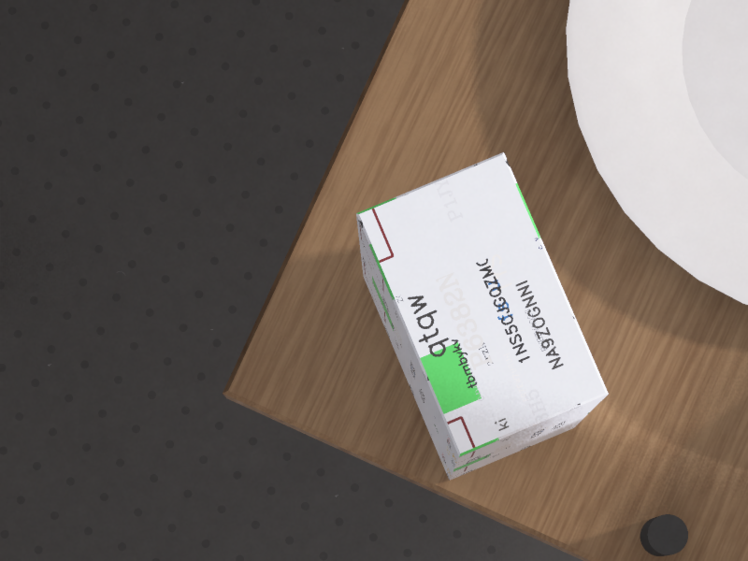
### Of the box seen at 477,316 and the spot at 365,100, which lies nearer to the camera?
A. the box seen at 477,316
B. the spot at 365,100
A. the box seen at 477,316

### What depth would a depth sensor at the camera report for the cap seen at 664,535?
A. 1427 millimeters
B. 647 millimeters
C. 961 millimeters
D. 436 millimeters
C. 961 millimeters

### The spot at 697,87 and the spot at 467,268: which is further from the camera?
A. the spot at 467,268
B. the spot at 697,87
B. the spot at 697,87

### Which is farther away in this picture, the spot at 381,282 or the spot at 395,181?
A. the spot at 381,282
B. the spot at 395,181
B. the spot at 395,181

